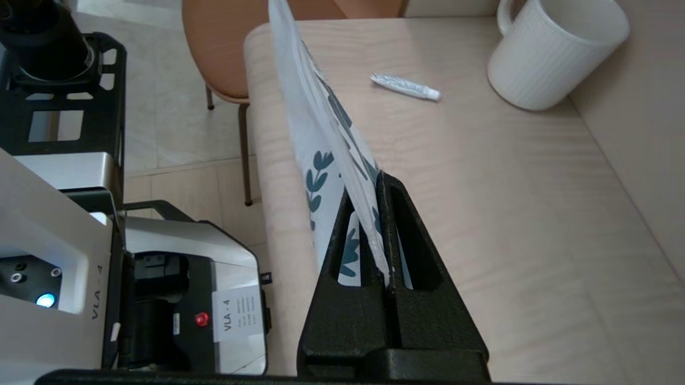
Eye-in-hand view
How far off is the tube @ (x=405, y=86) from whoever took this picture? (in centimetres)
36.2
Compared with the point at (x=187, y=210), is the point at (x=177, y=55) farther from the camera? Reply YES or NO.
YES
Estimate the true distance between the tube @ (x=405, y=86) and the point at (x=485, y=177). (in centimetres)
12.4
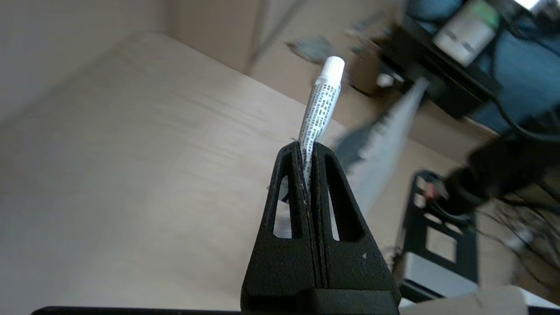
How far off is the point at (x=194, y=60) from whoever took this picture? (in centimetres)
41.9
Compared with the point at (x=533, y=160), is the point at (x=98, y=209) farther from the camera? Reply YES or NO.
NO
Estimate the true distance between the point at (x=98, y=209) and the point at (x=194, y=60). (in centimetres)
24.5
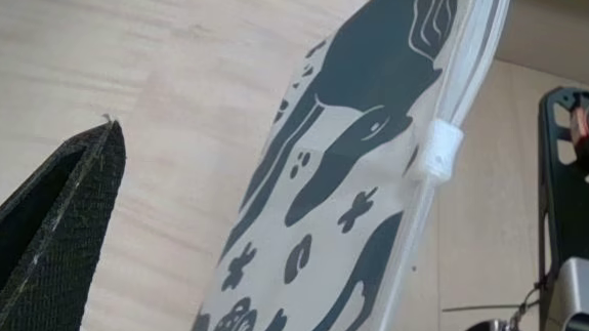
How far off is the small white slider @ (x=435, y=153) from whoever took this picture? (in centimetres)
13.2
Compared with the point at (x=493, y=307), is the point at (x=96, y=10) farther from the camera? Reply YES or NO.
NO
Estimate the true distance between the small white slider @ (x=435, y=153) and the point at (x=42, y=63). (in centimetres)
27.2
